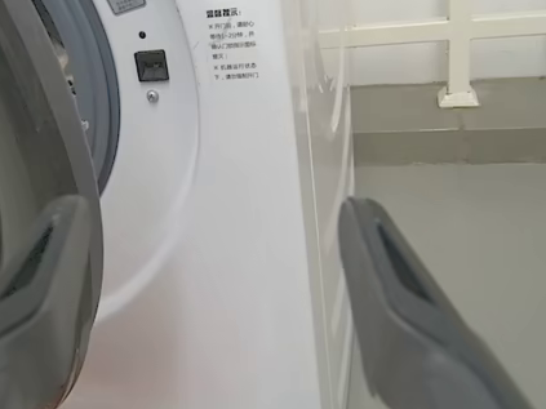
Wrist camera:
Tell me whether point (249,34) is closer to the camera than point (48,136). No.
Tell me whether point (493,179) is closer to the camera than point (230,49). No.
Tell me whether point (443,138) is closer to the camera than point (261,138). No.
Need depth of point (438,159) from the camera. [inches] 49
